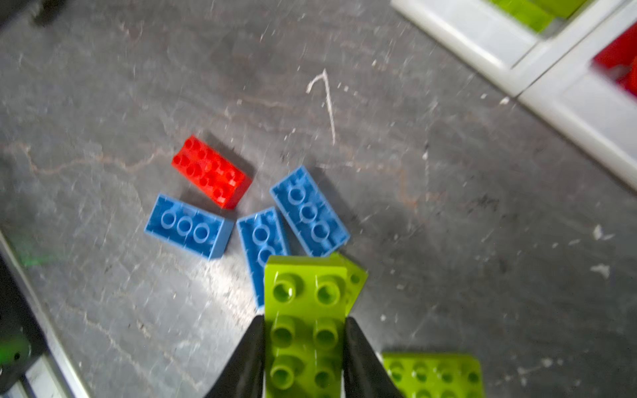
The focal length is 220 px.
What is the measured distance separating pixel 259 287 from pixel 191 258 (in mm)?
77

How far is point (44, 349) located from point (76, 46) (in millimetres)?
307

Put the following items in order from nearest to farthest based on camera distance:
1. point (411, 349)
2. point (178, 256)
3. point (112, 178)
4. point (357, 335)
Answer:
point (357, 335)
point (411, 349)
point (178, 256)
point (112, 178)

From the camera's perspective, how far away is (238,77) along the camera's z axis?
0.22 metres

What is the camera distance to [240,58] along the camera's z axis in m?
0.23

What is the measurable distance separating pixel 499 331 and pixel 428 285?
54mm

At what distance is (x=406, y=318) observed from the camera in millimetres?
168

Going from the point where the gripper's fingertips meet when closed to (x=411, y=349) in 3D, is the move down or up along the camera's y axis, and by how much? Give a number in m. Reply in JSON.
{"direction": "down", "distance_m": 0.054}

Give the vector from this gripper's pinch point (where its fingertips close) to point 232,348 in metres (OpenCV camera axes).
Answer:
(-0.058, 0.064, 0.087)

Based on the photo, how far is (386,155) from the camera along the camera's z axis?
190mm

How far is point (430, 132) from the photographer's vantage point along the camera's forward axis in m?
0.19

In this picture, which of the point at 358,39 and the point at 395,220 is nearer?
the point at 395,220

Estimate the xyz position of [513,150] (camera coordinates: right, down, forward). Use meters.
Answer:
(0.167, -0.036, 0.177)

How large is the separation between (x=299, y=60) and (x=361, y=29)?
0.07 m

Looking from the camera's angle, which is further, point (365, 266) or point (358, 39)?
point (358, 39)

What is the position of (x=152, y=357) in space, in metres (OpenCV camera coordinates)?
(-0.129, 0.127, 0.190)

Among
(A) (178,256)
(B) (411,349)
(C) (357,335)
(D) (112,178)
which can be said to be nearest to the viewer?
(C) (357,335)

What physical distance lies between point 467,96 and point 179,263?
0.29 m

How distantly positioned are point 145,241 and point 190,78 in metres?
0.16

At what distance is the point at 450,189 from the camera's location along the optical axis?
0.18m

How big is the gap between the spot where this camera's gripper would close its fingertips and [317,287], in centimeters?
3.0

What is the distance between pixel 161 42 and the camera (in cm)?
24.4

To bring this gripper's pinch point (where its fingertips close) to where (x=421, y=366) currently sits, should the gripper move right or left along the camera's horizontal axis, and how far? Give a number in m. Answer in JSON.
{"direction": "right", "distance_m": 0.081}

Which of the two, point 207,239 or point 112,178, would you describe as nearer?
point 207,239

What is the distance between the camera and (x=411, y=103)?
194mm

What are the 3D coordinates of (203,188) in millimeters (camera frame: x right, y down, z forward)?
(-84, -8, 186)

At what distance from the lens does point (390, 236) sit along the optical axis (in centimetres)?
17.9
